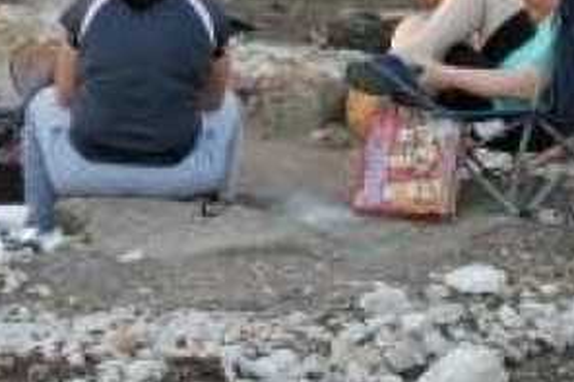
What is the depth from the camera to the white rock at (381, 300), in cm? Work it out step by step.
Edges: (357, 303), (412, 303)
True size across the line of sight: about 12.9 cm
Size in pixels = 412 - 357 = 55 px
Focal length: about 3010 px
Distance from the camera = focal length * true size / size in pixels = 3010 * 12.9 / 55 = 706.0 cm
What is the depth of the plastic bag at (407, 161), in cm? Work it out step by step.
Edges: (407, 107), (407, 218)
True size across the line of sight: about 29.4 cm
Size in pixels = 218 - 107 = 111 px
Distance from the camera = focal length * true size / size in pixels = 3010 * 29.4 / 111 = 797.2 cm
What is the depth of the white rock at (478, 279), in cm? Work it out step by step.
Edges: (441, 279), (507, 279)
True size across the line of sight: about 15.8 cm
Size in pixels = 507 - 441 = 66 px
Distance from the camera = focal length * true size / size in pixels = 3010 * 15.8 / 66 = 720.6 cm
